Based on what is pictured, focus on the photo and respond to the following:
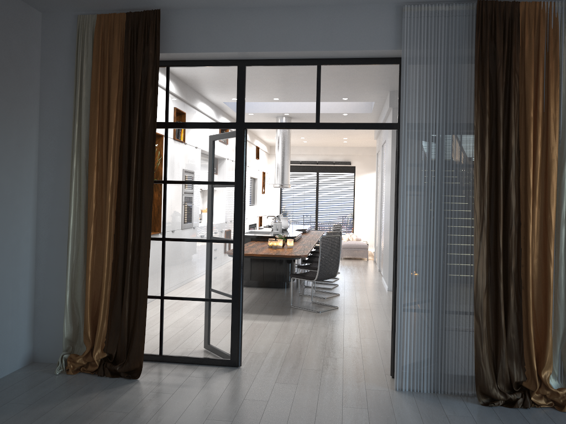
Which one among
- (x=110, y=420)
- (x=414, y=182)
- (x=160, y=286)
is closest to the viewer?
(x=110, y=420)

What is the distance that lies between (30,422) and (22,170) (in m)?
2.01

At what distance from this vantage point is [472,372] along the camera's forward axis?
3.78m

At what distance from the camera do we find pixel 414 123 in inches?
153

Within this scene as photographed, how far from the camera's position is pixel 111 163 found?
4105mm

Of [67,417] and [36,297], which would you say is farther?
[36,297]

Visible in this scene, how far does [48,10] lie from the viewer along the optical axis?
4.25 meters

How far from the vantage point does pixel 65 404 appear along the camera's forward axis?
3.45 m

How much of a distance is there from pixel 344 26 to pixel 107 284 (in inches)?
114

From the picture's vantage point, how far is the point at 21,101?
4.08 meters

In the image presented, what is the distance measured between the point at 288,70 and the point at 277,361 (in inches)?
103

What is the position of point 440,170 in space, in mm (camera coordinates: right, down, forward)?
(1239, -227, 3846)

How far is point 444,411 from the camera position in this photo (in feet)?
11.4

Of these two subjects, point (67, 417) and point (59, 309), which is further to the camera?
point (59, 309)

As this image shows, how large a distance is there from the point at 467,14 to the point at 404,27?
1.59ft

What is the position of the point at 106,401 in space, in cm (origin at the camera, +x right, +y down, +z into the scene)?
(-127, 145, 352)

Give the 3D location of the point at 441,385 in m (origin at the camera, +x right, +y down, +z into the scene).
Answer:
(1.23, 1.45, 3.81)

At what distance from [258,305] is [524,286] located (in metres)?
3.92

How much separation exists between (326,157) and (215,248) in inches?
500

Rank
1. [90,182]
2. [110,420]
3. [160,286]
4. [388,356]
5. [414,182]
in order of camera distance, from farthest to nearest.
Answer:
1. [388,356]
2. [160,286]
3. [90,182]
4. [414,182]
5. [110,420]

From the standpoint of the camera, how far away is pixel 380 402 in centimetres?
362

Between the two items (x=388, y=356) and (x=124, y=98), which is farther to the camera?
(x=388, y=356)

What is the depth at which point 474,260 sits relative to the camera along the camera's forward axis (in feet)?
11.9
